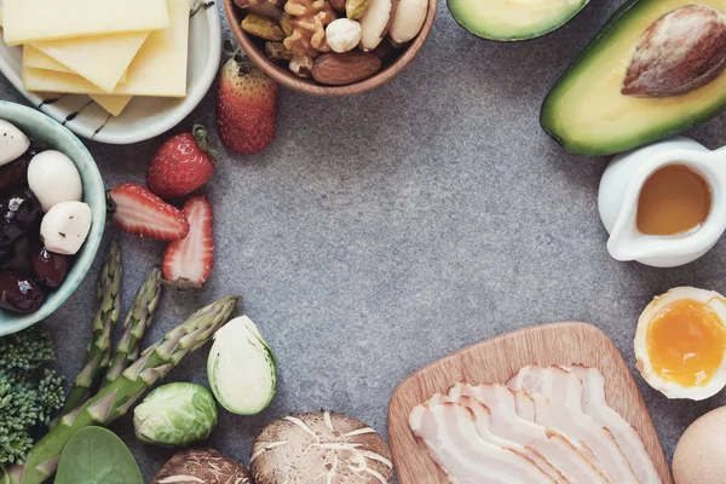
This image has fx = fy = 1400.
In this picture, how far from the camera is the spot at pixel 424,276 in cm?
53.9 cm.

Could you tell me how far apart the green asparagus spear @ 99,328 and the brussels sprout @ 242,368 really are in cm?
5.8 cm.

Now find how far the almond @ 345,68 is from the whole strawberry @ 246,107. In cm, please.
4.7 cm.

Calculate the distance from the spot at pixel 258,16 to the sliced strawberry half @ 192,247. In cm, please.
9.2 cm.

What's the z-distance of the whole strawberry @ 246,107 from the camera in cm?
51.9 cm.

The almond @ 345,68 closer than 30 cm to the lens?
No.

